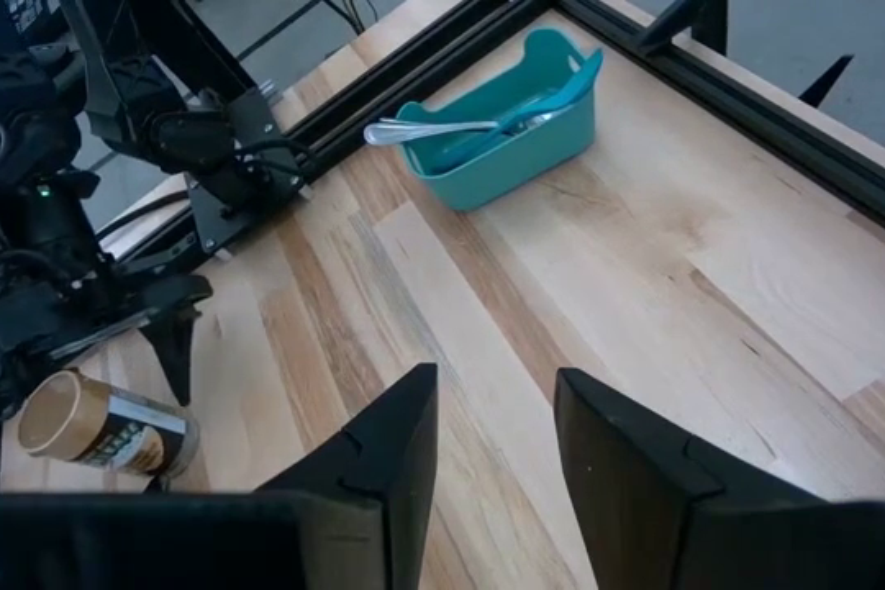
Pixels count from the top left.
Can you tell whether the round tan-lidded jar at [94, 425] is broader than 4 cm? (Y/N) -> Y.
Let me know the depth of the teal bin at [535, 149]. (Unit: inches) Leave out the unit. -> 16
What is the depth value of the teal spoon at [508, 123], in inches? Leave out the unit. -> 17
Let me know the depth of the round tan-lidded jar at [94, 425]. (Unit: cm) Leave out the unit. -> 37
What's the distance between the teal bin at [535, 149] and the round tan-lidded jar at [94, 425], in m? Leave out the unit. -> 0.38
